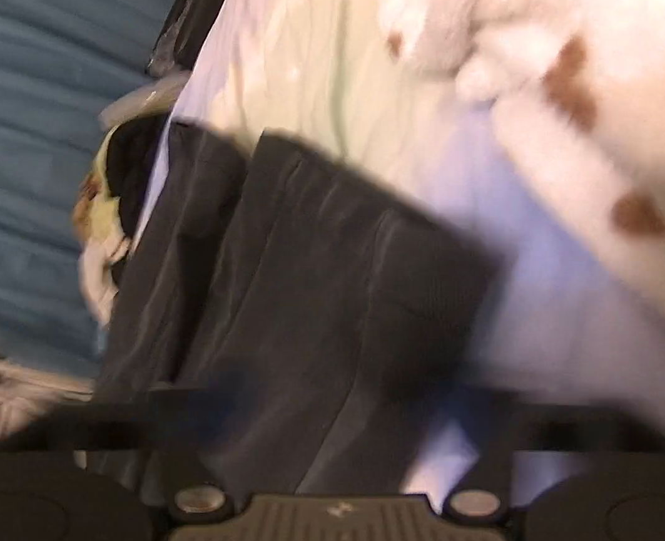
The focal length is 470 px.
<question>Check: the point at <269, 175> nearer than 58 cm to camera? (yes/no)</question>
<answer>yes</answer>
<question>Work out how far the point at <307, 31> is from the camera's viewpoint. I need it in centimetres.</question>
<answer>32.7 cm</answer>
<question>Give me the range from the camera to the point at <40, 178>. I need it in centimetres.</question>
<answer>137.1 cm</answer>
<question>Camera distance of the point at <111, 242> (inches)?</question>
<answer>45.2 in</answer>
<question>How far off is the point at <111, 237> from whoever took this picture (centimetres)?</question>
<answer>114.6 cm</answer>
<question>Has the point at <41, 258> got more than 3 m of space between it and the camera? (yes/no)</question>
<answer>no</answer>
